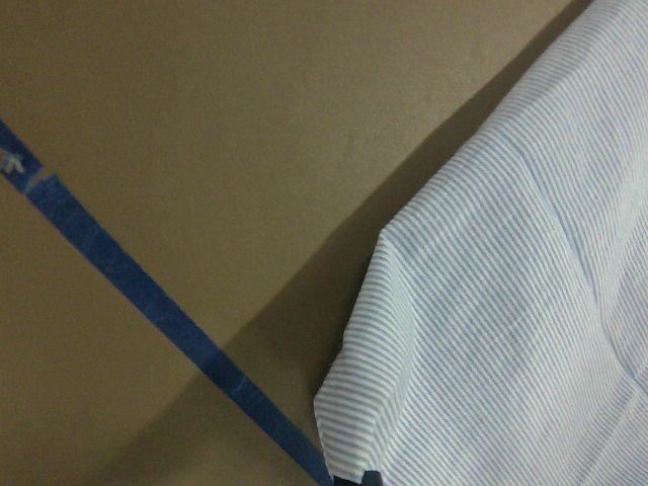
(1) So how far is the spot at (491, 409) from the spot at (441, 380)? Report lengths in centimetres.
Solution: 3.1
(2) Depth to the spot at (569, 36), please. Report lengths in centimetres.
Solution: 21.0
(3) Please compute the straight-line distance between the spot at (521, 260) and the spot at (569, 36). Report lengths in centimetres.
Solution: 10.4
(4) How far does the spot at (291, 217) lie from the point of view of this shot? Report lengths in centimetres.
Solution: 17.5
